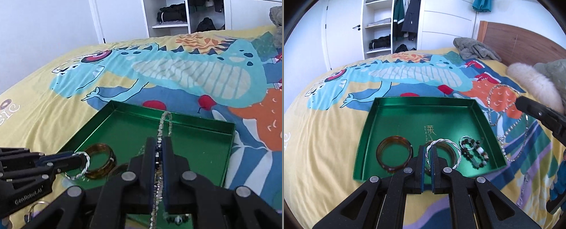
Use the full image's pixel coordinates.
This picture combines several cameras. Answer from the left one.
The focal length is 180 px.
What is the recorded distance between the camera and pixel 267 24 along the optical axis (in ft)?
3.074

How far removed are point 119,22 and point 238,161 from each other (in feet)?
7.727

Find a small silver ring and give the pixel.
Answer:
(31, 210)

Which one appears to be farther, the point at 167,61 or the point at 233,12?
the point at 233,12

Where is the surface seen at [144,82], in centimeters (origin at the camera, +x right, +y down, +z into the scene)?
(1.0, -10.1, 54.1)

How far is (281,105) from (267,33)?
1.940 ft

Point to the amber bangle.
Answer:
(101, 159)

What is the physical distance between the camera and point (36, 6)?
147.8cm

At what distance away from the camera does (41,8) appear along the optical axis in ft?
5.065

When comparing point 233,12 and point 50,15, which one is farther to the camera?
point 50,15

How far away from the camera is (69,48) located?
6.820ft

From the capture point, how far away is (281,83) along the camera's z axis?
351 millimetres

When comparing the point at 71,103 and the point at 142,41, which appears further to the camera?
the point at 142,41

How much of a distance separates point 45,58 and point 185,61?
1.843 meters

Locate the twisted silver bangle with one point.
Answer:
(87, 160)

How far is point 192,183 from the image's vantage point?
0.074 metres

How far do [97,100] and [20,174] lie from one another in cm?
38.4

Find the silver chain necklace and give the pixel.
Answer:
(158, 159)

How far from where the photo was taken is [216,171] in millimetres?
259

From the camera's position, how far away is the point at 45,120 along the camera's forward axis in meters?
0.485

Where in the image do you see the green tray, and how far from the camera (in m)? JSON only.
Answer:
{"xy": [207, 125], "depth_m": 0.324}

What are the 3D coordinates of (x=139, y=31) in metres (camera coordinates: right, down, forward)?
(-0.031, -1.063, 2.091)
